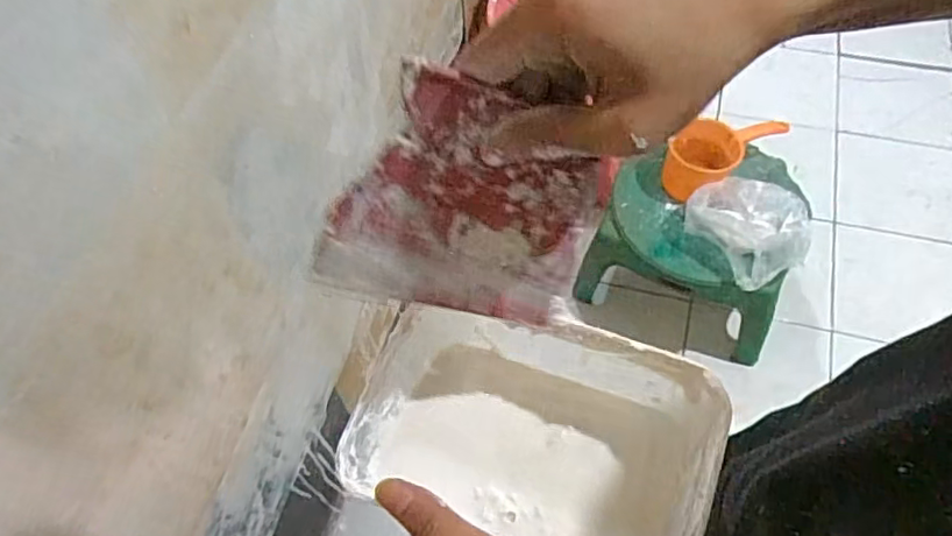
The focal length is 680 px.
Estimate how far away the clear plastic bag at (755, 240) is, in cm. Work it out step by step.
Opposite edges: (685, 230), (811, 230)
True size ≈ 23.5 cm
Size in the image = 811 - 685 = 126 px
Distance from the camera = focal length × true size / size in the image = 680 × 23.5 / 126 = 126.8 cm
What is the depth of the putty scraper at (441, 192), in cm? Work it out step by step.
Opposite edges: (334, 200), (577, 271)
True size ≈ 11.4 cm
Size in the image = √((577 - 334)² + (271 - 200)²) = 253 px
Distance from the camera = focal length × true size / size in the image = 680 × 11.4 / 253 = 30.6 cm
